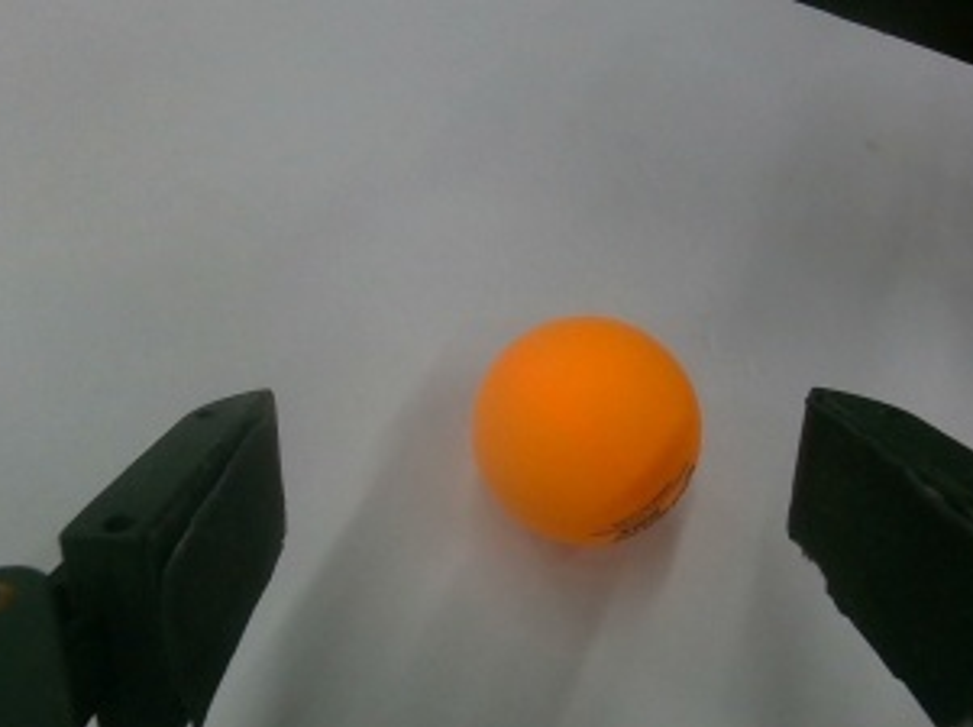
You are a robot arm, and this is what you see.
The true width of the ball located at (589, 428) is 3.8 cm.
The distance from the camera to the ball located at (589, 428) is 11.0 cm.
